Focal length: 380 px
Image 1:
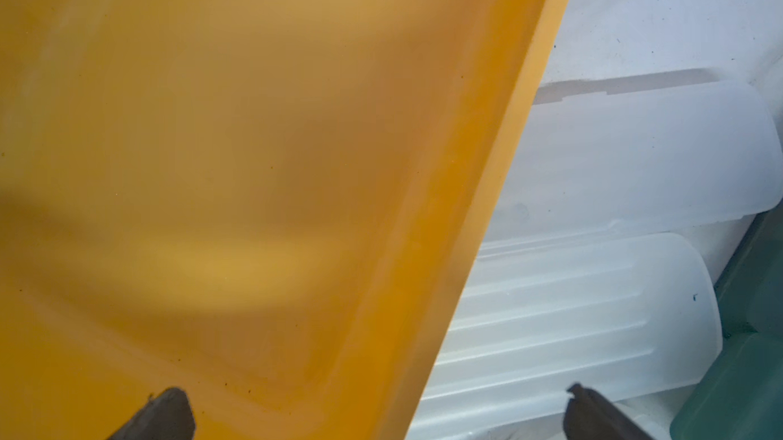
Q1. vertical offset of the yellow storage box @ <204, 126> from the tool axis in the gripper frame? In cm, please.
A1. 2.5 up

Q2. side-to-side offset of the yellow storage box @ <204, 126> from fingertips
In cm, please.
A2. 9.9 to the left

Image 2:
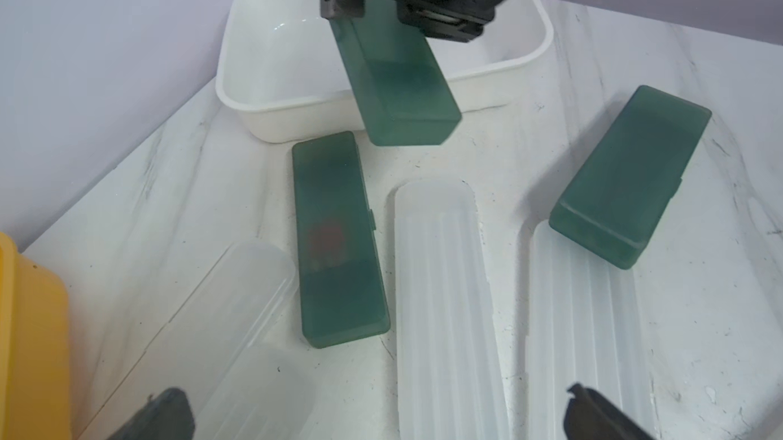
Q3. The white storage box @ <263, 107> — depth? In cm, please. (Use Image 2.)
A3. 38.5

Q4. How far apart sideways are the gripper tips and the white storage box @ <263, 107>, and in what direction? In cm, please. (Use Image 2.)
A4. 12.3 to the left

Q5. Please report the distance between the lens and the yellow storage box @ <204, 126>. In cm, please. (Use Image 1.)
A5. 20.9

